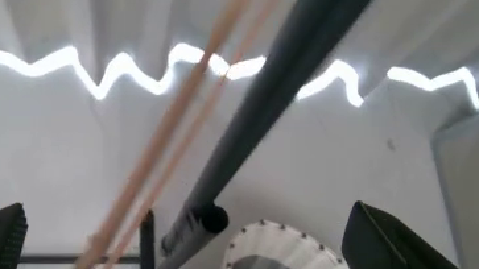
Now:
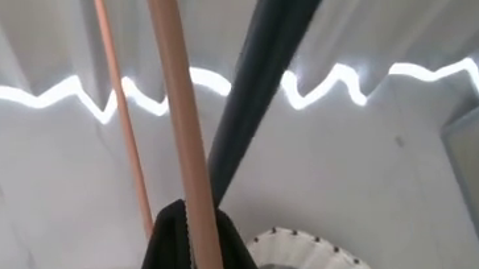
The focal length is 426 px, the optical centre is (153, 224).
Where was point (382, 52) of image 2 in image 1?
[383, 54]
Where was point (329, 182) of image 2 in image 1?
[317, 179]
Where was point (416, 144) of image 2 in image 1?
[406, 149]
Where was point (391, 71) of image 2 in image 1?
[389, 75]
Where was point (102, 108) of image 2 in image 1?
[97, 82]
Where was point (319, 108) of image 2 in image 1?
[316, 105]
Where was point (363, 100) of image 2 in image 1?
[359, 101]
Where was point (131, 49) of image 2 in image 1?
[134, 24]
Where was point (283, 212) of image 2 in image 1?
[269, 205]
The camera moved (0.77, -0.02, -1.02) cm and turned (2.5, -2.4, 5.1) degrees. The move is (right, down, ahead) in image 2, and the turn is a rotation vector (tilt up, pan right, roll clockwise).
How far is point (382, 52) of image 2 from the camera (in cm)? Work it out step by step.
Same point in image 1: (383, 54)
Lens distortion: small
Corrected for the turn = (383, 54) rotated by (-2.5, 2.4, -5.1) degrees = (387, 51)
Disparity in x = 387 − 382 = 5 px, too small to triangulate
Depth by eye ≈ 115.1 cm
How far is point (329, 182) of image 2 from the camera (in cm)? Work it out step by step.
Same point in image 1: (317, 179)
Lens distortion: small
Corrected for the turn = (317, 179) rotated by (-2.5, 2.4, -5.1) degrees = (333, 182)
Disparity in x = 333 − 329 = 4 px, too small to triangulate
Depth by eye ≈ 120.4 cm
